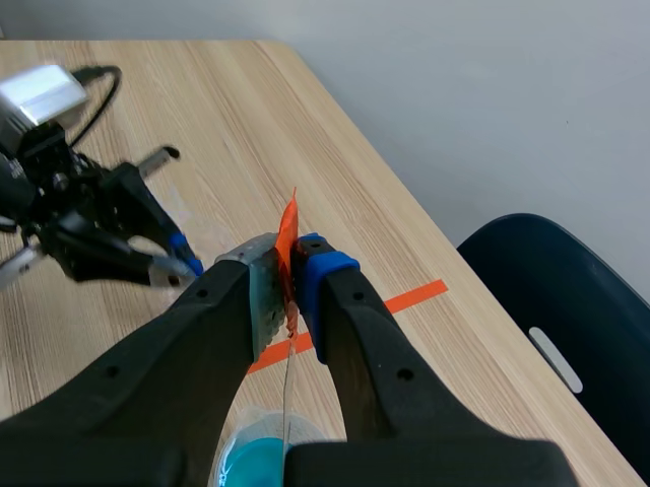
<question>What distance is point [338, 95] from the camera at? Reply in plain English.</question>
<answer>It's 95.3 centimetres away.</answer>
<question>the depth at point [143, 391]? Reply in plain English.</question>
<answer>The depth is 6.2 centimetres.</answer>
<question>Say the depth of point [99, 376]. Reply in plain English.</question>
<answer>6.2 centimetres, roughly.</answer>
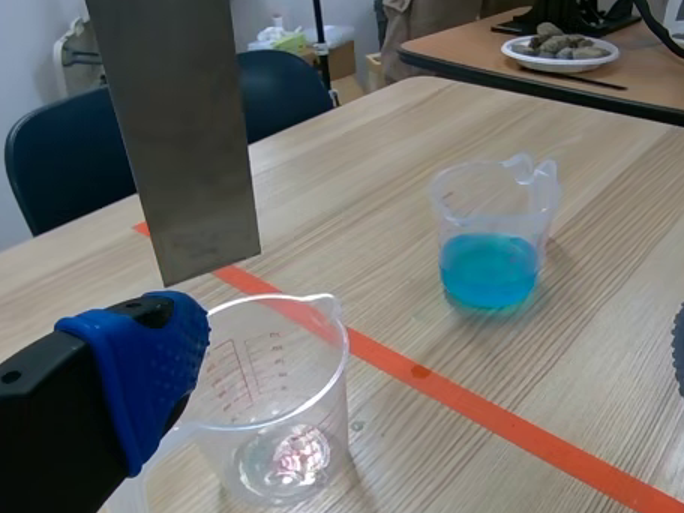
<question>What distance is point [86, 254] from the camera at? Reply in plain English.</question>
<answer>It's 56.2 centimetres away.</answer>
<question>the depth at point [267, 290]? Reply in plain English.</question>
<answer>The depth is 48.7 centimetres.</answer>
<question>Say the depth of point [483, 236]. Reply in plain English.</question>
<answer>40.4 centimetres, roughly.</answer>
